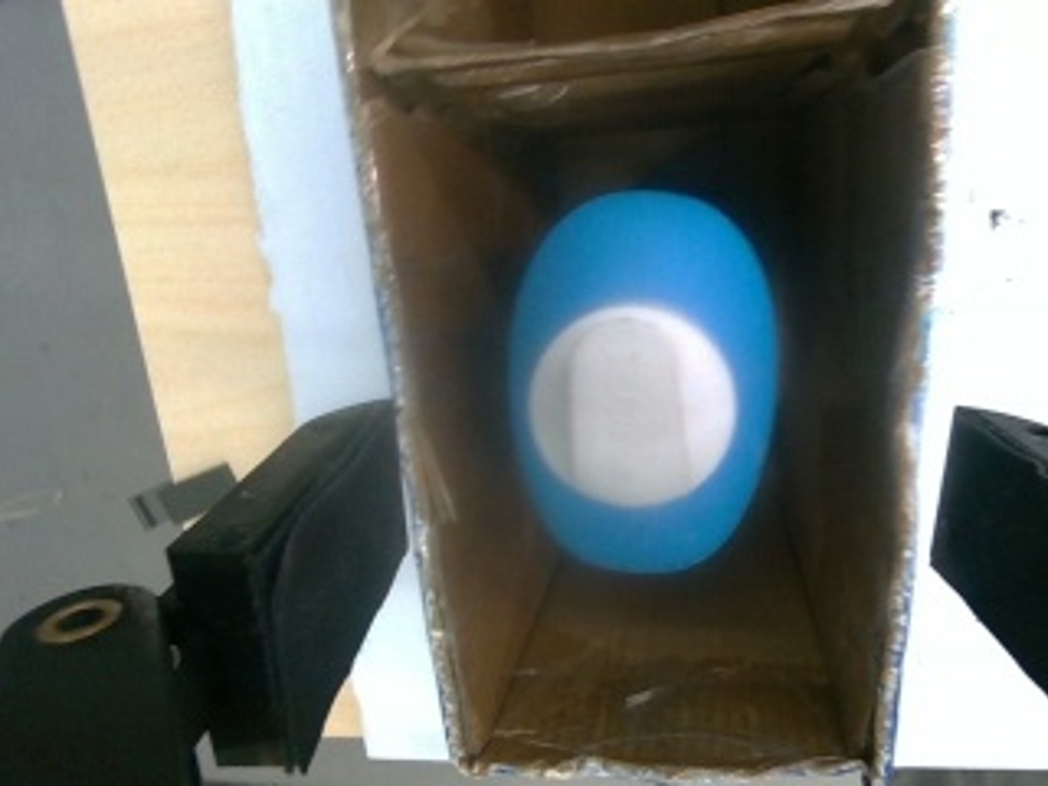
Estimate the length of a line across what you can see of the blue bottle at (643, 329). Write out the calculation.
True size ≈ 7.6 cm
Opposite edges: (643, 191), (643, 571)
Size in pixels = 571 − 191 = 380 px
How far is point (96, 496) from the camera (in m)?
1.106
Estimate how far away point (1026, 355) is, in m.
0.287
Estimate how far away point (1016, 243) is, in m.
0.277
